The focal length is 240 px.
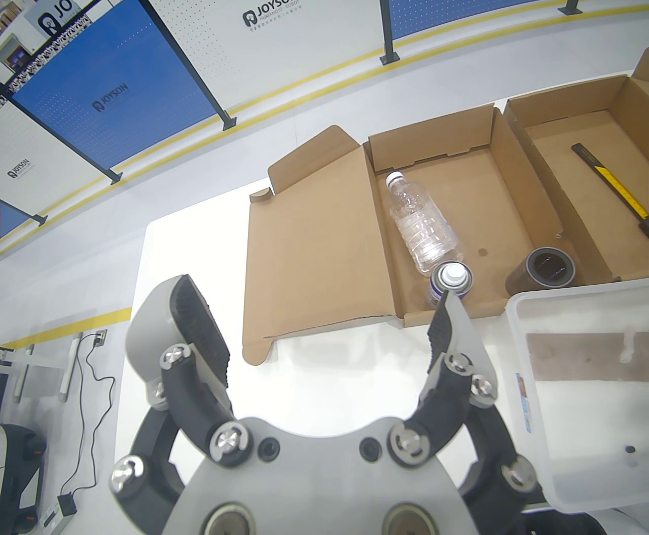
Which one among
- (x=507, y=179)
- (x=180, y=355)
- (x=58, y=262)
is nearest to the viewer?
(x=180, y=355)

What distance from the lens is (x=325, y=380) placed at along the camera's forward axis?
366mm

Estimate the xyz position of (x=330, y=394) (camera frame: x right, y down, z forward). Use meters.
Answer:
(0.016, 0.174, 0.357)

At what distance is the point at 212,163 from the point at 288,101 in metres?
0.843

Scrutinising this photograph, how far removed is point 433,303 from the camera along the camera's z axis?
0.317m

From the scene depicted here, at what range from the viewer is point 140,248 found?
1896mm

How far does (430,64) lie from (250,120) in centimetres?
150.2

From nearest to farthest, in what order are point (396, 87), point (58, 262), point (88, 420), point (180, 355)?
point (180, 355), point (88, 420), point (396, 87), point (58, 262)

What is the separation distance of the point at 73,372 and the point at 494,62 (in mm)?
3578

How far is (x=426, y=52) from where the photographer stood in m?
1.742

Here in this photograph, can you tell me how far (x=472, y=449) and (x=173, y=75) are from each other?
2.764m

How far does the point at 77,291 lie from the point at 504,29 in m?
3.961

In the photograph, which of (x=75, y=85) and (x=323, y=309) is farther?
(x=75, y=85)

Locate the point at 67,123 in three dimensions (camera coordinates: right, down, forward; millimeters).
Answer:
(-2309, -1408, 2008)

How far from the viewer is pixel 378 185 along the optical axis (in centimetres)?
45.5

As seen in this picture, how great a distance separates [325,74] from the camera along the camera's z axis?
2005mm

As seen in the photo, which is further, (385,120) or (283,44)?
(283,44)

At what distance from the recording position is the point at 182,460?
1.259ft

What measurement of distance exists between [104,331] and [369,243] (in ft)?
6.800

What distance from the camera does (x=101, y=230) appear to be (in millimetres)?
2204

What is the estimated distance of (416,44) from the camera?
5.922 feet

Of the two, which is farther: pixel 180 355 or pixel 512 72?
pixel 512 72

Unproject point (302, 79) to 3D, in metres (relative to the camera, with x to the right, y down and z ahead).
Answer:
(-0.148, -1.707, 2.026)
